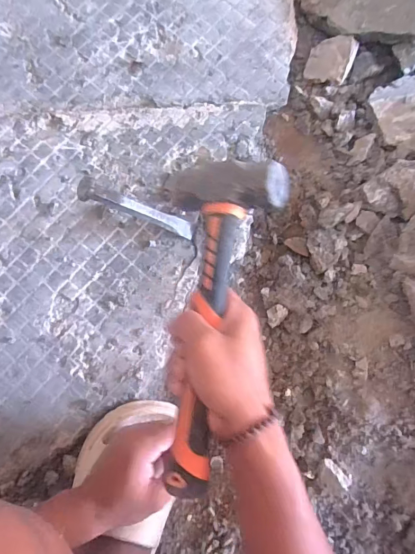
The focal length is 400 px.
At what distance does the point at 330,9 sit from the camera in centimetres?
57.8

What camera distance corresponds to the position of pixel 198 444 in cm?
32.3

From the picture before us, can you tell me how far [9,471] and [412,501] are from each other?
0.495 meters

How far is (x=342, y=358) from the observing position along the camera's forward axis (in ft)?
1.709

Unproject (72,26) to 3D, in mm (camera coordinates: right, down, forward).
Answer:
(-190, -352, 557)

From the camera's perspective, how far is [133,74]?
1.810 feet

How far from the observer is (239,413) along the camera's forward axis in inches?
11.43

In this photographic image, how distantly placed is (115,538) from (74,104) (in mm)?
530

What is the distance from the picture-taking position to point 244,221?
519 millimetres

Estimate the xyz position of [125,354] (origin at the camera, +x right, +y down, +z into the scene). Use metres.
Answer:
(-0.102, 0.095, 0.489)

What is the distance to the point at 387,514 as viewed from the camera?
48.6cm

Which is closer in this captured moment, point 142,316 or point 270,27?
point 142,316

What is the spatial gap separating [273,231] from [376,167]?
17.2 centimetres

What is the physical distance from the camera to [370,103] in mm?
559

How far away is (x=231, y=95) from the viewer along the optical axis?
555 millimetres

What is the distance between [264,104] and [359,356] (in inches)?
14.51

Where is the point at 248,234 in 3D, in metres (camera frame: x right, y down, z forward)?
(0.055, -0.057, 0.532)

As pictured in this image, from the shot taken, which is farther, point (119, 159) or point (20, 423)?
point (119, 159)

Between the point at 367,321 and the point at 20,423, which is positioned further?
the point at 367,321

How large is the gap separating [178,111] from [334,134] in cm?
22.2

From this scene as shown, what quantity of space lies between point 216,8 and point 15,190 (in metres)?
0.388
